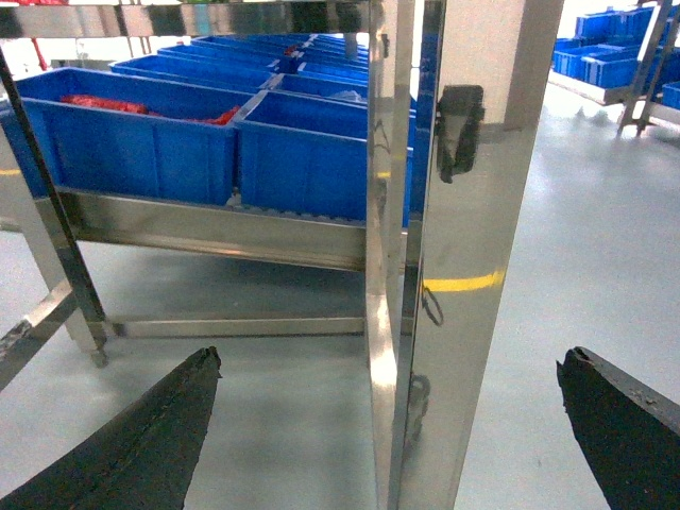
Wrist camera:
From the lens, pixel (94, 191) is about 83.5 centimetres away.
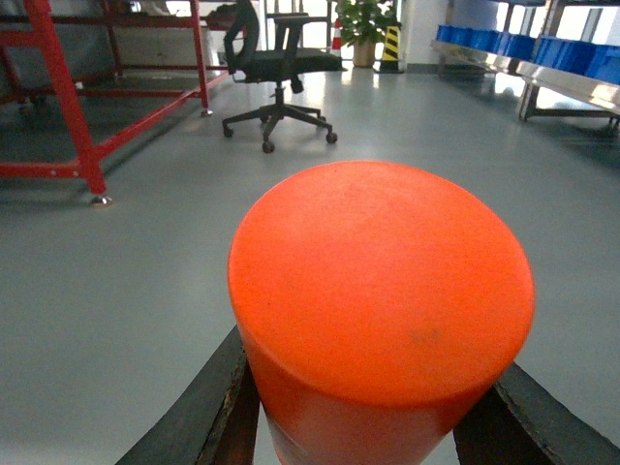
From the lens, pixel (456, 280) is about 6.2 centimetres away.
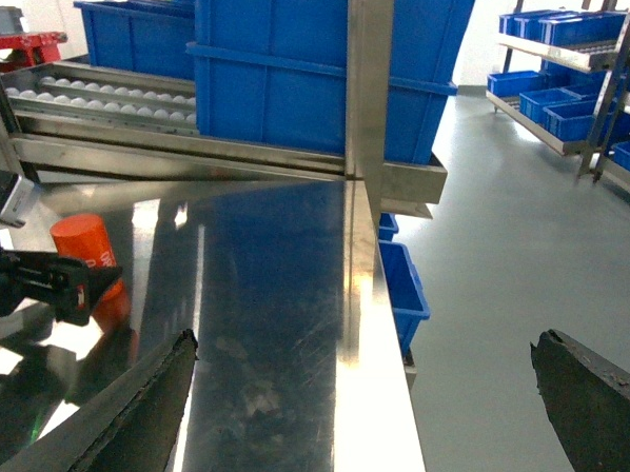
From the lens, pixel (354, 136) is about 71.1 centimetres away.
